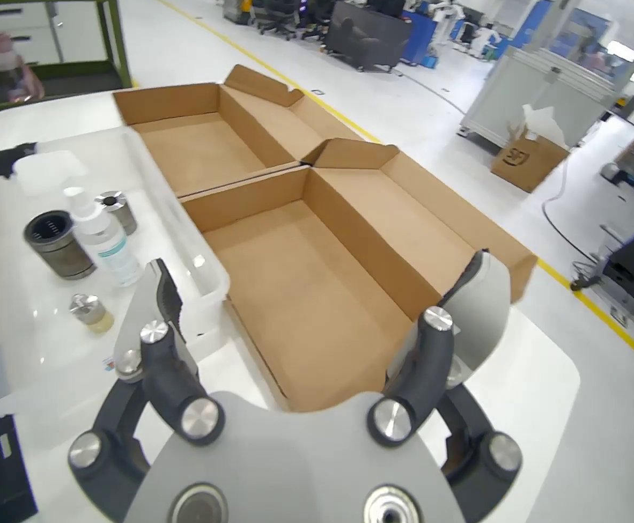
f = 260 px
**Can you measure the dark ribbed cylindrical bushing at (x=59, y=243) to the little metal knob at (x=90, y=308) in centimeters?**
8.0 cm

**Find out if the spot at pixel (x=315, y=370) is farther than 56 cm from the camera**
no

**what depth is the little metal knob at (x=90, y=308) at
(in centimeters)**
24.1 cm

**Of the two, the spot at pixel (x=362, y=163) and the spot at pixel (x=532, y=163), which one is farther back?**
the spot at pixel (x=532, y=163)

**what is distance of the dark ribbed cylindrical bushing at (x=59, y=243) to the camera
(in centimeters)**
24.6 cm

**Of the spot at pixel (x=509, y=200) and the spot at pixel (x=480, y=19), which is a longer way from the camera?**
the spot at pixel (x=480, y=19)

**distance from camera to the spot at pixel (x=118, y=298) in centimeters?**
29.4 cm

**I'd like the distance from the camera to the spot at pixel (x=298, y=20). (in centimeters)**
329.0 cm

